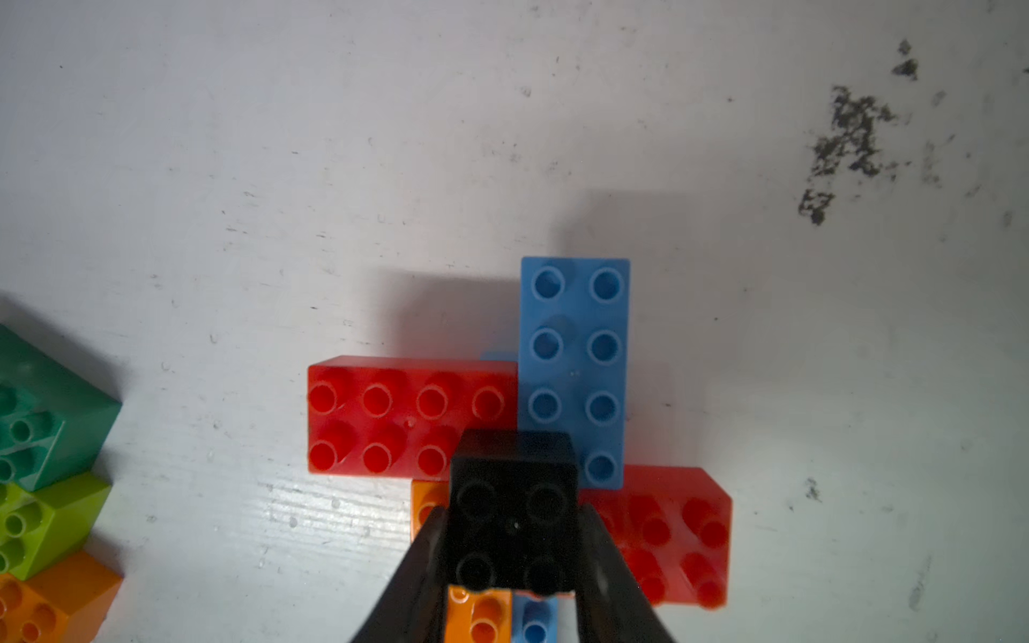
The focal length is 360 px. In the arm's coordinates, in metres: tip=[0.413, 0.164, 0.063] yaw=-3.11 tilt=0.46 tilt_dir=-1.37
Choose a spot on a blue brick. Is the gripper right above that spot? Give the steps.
Blue brick: at (576, 362)
Spot straight below the gripper: (513, 523)
Error right in the image ≈ 0.017 m
Error up in the image ≈ 0.038 m
Image right, in the arm's axes = (cos(yaw), sin(yaw)) = (cos(-3.11), sin(-3.11)) = (-1.000, -0.032)
Image up, in the arm's axes = (-sin(yaw), cos(yaw)) = (0.032, -1.000)
Move = error right * image right + error up * image up = 0.017 * (-1.000, -0.032) + 0.038 * (0.032, -1.000) = (-0.016, -0.039) m
New position = tip + move = (0.413, 0.164) + (-0.016, -0.039) = (0.397, 0.125) m
Length of the move = sqrt((-0.016)^2 + (-0.039)^2) = 0.042 m
Lined up (within 0.02 m)? 0.042 >= 0.02, so no
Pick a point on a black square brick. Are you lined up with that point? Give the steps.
Black square brick: at (515, 500)
Spot straight below the gripper: (513, 523)
Error right in the image ≈ 0.001 m
Error up in the image ≈ 0.011 m
Image right, in the arm's axes = (cos(yaw), sin(yaw)) = (cos(-3.11), sin(-3.11)) = (-1.000, -0.032)
Image up, in the arm's axes = (-sin(yaw), cos(yaw)) = (0.032, -1.000)
Move = error right * image right + error up * image up = 0.001 * (-1.000, -0.032) + 0.011 * (0.032, -1.000) = (-0.001, -0.011) m
New position = tip + move = (0.413, 0.164) + (-0.001, -0.011) = (0.412, 0.153) m
Length of the move = sqrt((-0.001)^2 + (-0.011)^2) = 0.011 m
Lined up (within 0.02 m)? 0.011 < 0.02, so yes
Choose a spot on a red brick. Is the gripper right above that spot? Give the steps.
Red brick: at (411, 415)
Spot straight below the gripper: (513, 523)
Error right in the image ≈ -0.032 m
Error up in the image ≈ 0.022 m
Image right, in the arm's axes = (cos(yaw), sin(yaw)) = (cos(-3.11), sin(-3.11)) = (-1.000, -0.032)
Image up, in the arm's axes = (-sin(yaw), cos(yaw)) = (0.032, -1.000)
Move = error right * image right + error up * image up = -0.032 * (-1.000, -0.032) + 0.022 * (0.032, -1.000) = (0.033, -0.021) m
New position = tip + move = (0.413, 0.164) + (0.033, -0.021) = (0.446, 0.143) m
Length of the move = sqrt(0.033^2 + (-0.021)^2) = 0.039 m
Lined up (within 0.02 m)? 0.039 >= 0.02, so no
